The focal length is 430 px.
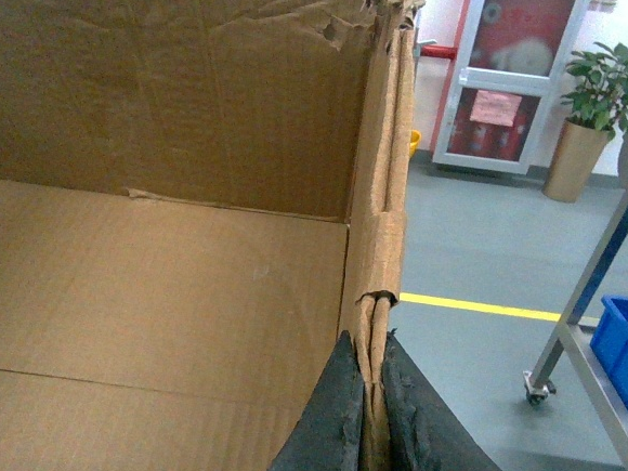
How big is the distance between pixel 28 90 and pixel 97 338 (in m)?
0.163

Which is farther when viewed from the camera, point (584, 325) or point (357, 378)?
point (584, 325)

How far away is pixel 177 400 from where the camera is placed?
0.836 feet

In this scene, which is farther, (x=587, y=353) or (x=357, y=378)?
(x=587, y=353)

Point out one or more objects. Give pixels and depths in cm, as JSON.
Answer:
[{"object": "steel shelf", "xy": [602, 258], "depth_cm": 103.9}]

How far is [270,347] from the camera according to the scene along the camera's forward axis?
0.275 meters

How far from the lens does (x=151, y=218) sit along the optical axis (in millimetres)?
338

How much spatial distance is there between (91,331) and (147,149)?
0.127 metres

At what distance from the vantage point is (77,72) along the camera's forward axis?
261 mm

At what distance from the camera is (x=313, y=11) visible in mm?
213

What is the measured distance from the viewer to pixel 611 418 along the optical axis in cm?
92.7

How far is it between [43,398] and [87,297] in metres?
0.069

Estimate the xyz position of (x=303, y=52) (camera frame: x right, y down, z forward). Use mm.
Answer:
(-5, -96, 229)

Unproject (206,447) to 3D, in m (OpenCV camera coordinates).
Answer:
(-0.059, 0.117, 0.238)

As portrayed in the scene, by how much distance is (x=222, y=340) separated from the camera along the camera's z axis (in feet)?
0.913

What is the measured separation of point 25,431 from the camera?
9.60 inches

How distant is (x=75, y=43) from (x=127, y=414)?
0.695ft
